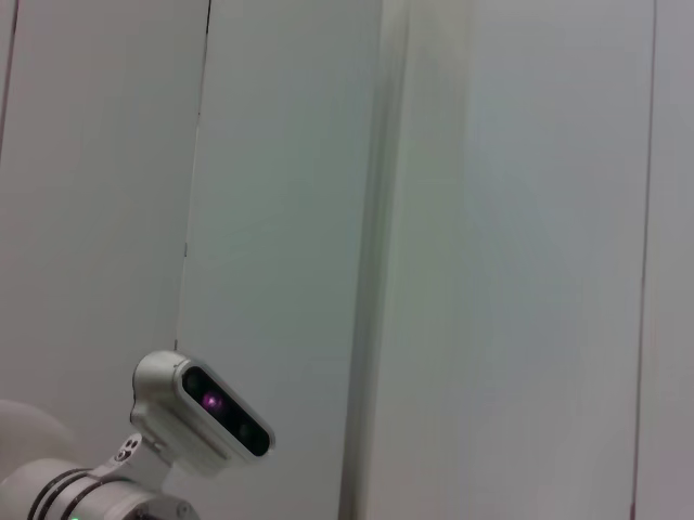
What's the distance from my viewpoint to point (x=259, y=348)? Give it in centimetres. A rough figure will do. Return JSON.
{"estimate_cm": 133}
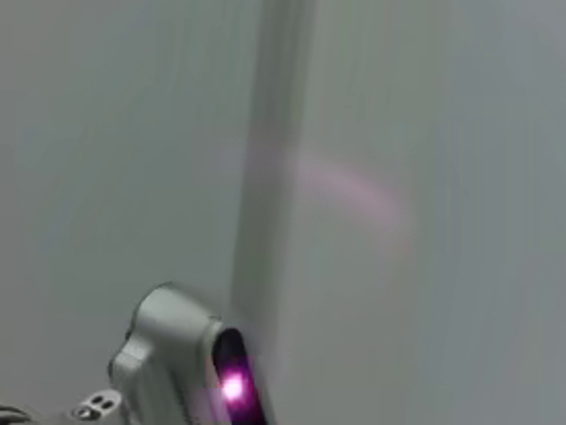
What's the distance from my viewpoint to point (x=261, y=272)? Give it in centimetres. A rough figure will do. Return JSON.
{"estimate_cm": 141}
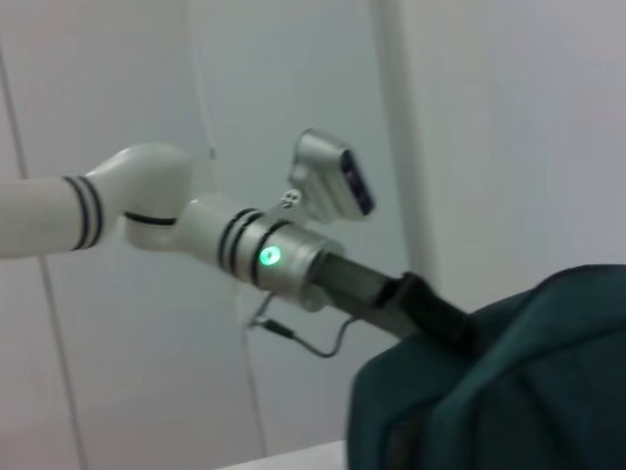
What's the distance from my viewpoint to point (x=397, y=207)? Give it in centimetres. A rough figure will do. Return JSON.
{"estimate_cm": 142}
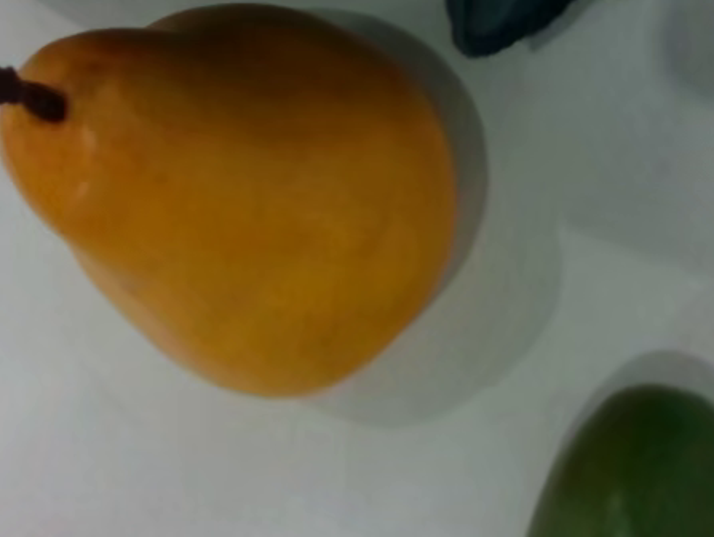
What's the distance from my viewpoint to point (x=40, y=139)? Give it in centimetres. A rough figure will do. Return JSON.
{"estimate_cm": 15}
